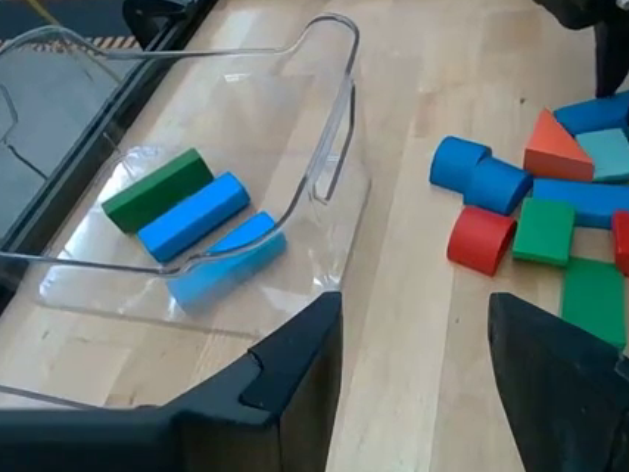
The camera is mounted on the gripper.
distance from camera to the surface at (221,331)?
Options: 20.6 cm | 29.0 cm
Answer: 29.0 cm
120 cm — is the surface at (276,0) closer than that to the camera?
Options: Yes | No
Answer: Yes
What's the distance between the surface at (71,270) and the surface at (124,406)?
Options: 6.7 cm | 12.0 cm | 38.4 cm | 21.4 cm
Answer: 12.0 cm
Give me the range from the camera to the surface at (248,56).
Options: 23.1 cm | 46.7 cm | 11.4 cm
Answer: 46.7 cm
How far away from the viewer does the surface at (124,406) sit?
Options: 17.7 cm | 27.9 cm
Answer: 27.9 cm
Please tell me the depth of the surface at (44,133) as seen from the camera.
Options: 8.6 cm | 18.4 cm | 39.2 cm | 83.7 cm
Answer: 39.2 cm
